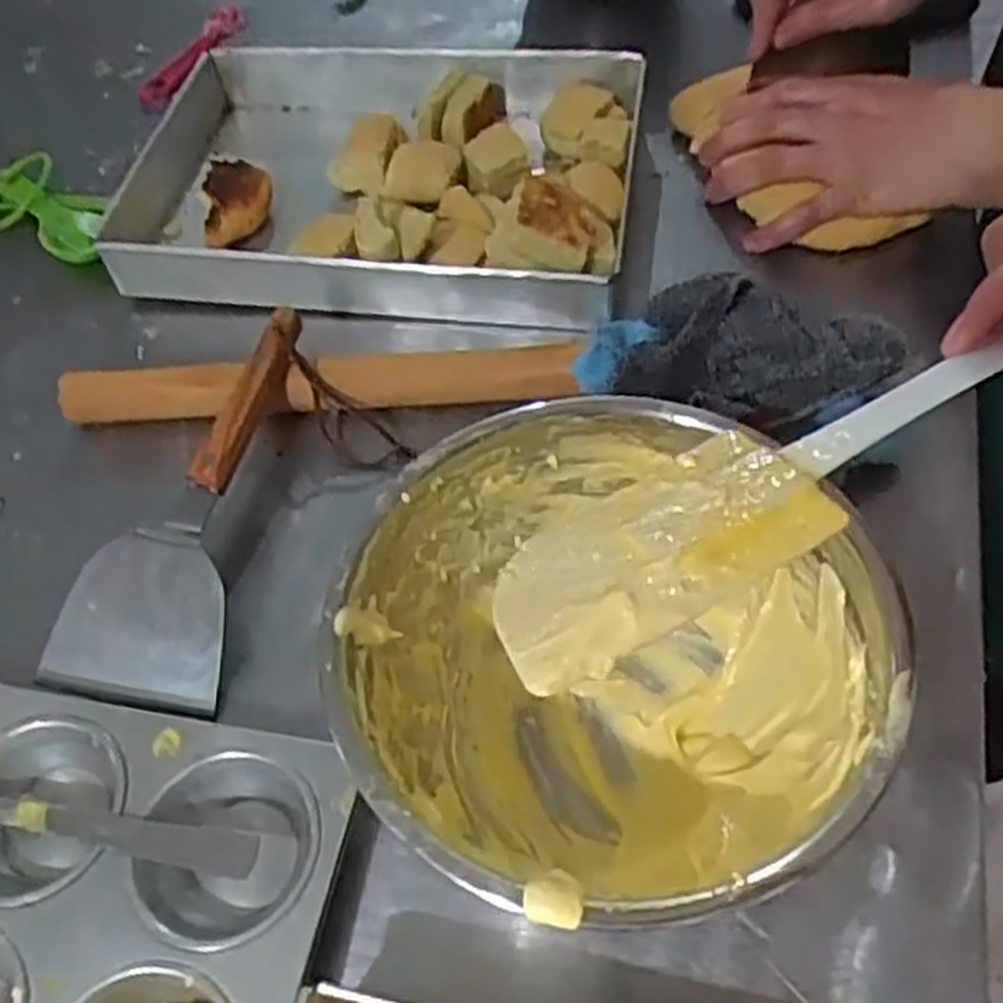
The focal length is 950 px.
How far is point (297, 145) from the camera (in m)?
0.574
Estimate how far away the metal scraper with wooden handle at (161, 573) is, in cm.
47.2
